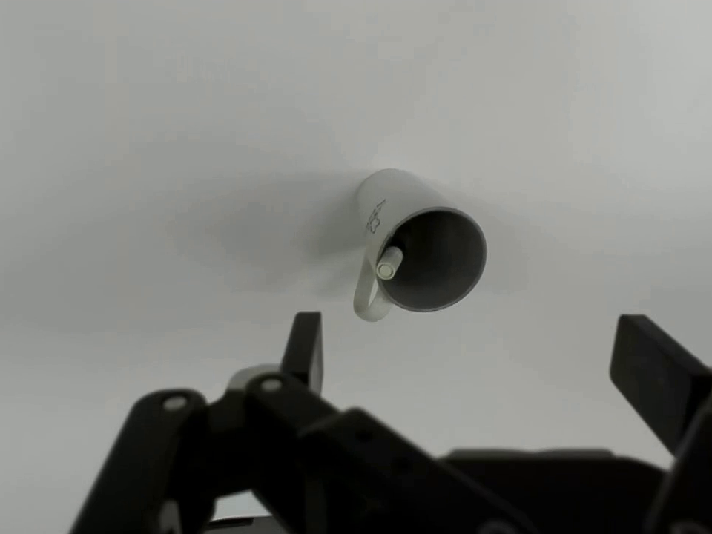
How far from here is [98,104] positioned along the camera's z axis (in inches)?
16.68

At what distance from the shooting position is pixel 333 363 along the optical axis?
0.571 metres

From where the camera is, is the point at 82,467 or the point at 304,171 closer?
the point at 304,171

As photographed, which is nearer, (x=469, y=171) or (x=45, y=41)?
(x=45, y=41)

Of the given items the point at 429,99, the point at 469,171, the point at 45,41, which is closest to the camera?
the point at 45,41

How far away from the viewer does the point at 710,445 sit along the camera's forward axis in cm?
8.8

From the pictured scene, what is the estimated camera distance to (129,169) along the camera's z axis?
449mm

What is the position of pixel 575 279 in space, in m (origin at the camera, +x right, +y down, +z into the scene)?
(0.237, 0.013, 0.583)

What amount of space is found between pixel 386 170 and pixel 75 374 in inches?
13.72

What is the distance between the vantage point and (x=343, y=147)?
18.64 inches

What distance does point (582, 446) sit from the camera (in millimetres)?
707

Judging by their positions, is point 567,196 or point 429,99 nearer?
point 429,99

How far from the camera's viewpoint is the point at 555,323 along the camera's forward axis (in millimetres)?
606

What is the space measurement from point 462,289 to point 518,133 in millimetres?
177

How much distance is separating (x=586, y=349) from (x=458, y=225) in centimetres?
31.6

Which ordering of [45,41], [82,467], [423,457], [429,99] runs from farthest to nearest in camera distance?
[82,467]
[429,99]
[45,41]
[423,457]

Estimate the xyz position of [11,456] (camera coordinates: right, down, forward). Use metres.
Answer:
(-0.339, 0.187, 0.545)

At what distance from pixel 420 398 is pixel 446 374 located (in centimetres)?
4.1

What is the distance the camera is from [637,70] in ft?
1.619

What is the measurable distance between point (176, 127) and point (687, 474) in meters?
0.434

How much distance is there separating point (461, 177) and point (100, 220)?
31.9 cm

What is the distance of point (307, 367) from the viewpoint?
4.97 inches

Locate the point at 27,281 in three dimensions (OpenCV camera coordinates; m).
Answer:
(-0.280, 0.012, 0.472)
